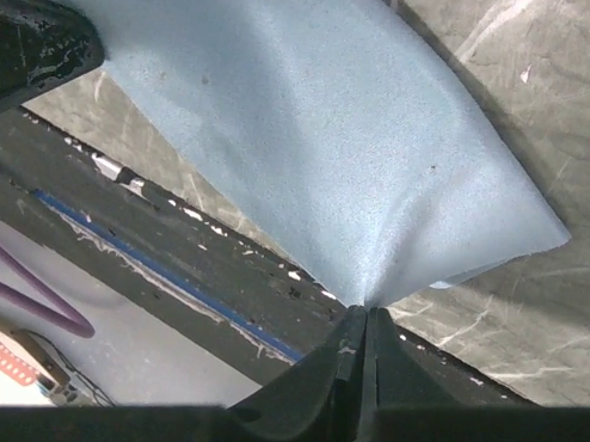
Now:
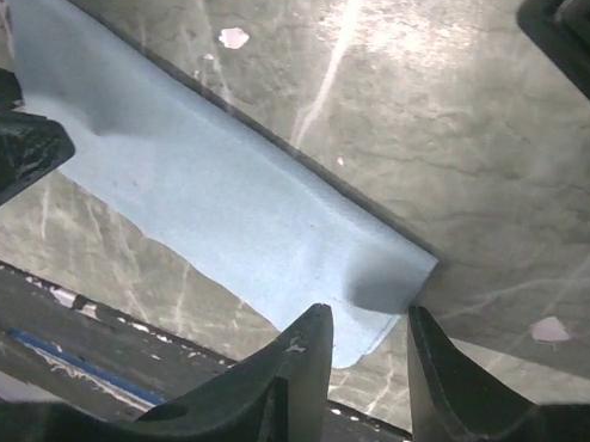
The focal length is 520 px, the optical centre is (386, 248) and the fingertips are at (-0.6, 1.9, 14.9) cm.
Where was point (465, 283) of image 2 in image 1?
out of view
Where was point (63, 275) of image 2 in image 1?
[111, 143]
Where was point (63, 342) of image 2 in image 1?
[95, 212]
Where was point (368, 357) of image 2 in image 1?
[463, 294]
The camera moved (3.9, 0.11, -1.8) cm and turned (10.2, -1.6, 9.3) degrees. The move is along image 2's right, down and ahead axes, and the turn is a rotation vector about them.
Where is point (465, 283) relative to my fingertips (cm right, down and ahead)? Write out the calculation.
In image 1: out of view, so can't triangulate
Depth ≈ 13.6 cm
Right of the camera = (x - centre x) * depth / focal length = (465 - 386) * 13.6 / 520 = 2.1 cm
Down from the camera = (y - centre y) * depth / focal length = (283 - 248) * 13.6 / 520 = 0.9 cm
From the fingertips = (right, down, depth) - fingertips = (2.1, 0.9, 13.6) - (-0.6, 1.9, 14.9) = (2.7, -1.0, -1.3) cm
Would the fingertips close on that exact spot? maybe
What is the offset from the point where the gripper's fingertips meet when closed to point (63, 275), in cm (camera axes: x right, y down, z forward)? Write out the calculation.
In image 1: (111, 143)
Lens distortion: small
Without the rotation = (111, 143) rotated by (-10.2, 1.6, -9.3) degrees = (127, 281)
Disparity in x = 127 - 63 = 64 px
Pixels from centre = 127 - 386 = -259 px
Depth = (focal length * move right - pixels from centre * move ahead) / disparity = (520 * 3.9 - (-259) * (-1.8)) / 64 = (2028 - 466.2) / 64 = 1561.8 / 64 = 24.4 cm
Right of the camera = (x - centre x) * depth / focal length = (63 - 386) * 24.4 / 520 = -15.2 cm
Down from the camera = (y - centre y) * depth / focal length = (275 - 248) * 24.4 / 520 = 1.3 cm
From the fingertips = (right, down, depth) - fingertips = (-15.2, 1.3, 24.4) - (-0.6, 1.9, 14.9) = (-14.6, -0.6, 9.5) cm
Would the fingertips close on that exact spot? no
